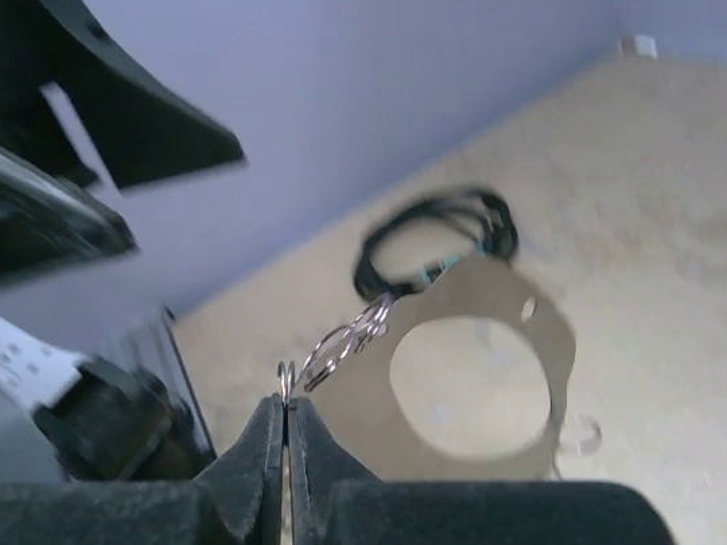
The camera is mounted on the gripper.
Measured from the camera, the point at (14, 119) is 22 centimeters away.
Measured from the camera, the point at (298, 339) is 61 centimeters away.
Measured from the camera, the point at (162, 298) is 71 centimeters away.
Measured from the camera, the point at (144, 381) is 43 centimeters away.
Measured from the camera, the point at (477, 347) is 52 centimeters away.
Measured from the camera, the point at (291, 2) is 64 centimeters away.
